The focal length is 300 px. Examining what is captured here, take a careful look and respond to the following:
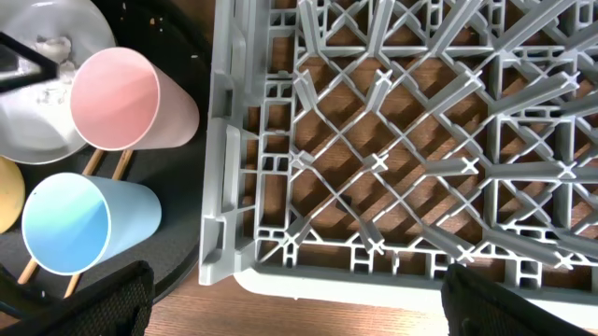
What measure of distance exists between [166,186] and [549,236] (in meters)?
0.349

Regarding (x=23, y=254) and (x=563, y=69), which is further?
(x=23, y=254)

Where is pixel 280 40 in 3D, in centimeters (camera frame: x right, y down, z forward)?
(-1.5, -12.3, 29.3)

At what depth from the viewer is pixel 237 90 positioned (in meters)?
0.227

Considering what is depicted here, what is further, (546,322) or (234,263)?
(234,263)

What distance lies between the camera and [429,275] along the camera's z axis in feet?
0.849

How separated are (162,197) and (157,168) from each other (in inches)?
1.18

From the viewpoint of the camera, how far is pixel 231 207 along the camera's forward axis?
8.94 inches

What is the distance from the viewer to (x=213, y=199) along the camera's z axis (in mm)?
199

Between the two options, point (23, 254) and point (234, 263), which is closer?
point (234, 263)

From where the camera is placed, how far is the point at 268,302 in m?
0.293

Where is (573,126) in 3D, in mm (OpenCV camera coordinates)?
(224, -33, 243)

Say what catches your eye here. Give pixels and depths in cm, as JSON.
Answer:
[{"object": "dishwasher rack", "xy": [421, 140], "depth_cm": 27.3}]

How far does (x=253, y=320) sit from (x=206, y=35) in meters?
0.289

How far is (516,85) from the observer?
0.858 ft

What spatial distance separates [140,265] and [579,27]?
348 mm

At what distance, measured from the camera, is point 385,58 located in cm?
26.5

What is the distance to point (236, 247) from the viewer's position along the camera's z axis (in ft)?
0.801
